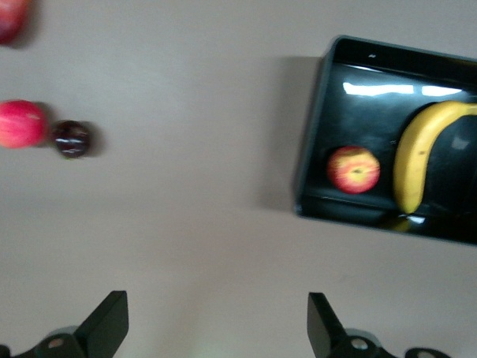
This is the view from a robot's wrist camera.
> Would taping a card over the right half of the image leave the box at (x=322, y=127) mostly uncovered? Format: JSON
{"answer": "no"}
> Turning the photo 90 degrees so its left edge becomes the bottom, would the apple be above or below the gripper? Format: JSON
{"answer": "above"}
> Of the two upright gridlines in a rule-of-thirds overlay, which one, right or left, is more distant from the apple? Format: JSON
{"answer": "left"}
> Sweeping left in the camera image, does the gripper travel away from or toward the banana? Format: JSON
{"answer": "away from"}
